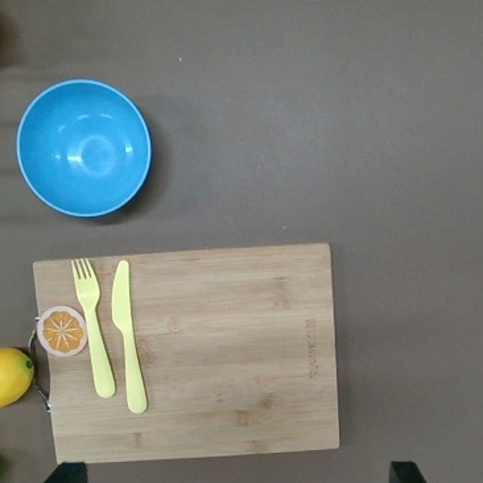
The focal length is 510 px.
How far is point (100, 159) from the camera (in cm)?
55.0
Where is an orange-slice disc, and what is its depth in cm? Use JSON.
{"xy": [61, 327], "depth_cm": 56.7}
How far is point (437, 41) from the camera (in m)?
0.549
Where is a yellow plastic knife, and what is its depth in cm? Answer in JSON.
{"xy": [123, 310], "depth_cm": 56.5}
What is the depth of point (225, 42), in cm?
54.8
